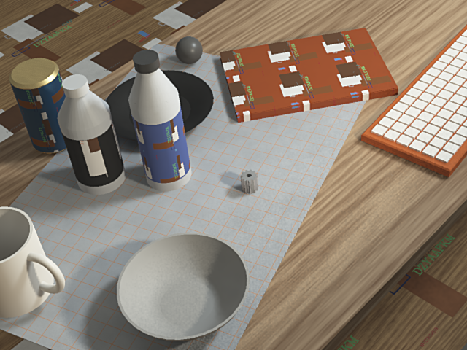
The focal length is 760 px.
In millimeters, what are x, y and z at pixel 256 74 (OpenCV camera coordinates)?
(35, -152, 1136)

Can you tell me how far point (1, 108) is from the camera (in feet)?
7.629

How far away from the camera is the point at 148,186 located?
1.000 metres

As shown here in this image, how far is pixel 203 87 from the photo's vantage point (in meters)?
1.116

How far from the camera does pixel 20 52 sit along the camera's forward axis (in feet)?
8.320

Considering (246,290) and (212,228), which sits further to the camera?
(212,228)

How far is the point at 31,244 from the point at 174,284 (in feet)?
0.550

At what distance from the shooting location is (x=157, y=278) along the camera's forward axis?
2.870 feet

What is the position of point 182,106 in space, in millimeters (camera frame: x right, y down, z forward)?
(-75, -101, 1109)

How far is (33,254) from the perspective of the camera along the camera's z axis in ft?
2.695

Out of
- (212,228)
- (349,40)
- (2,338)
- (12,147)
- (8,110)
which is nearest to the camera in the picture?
(212,228)

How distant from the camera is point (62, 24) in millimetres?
2642

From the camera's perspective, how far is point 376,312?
5.505 ft

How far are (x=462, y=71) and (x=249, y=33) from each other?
34.8cm

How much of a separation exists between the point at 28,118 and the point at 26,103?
2.8 cm

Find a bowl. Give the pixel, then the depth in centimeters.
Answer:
(183,286), 87.1 centimeters

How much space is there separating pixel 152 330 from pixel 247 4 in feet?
2.246

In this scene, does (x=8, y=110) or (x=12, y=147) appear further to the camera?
(x=8, y=110)
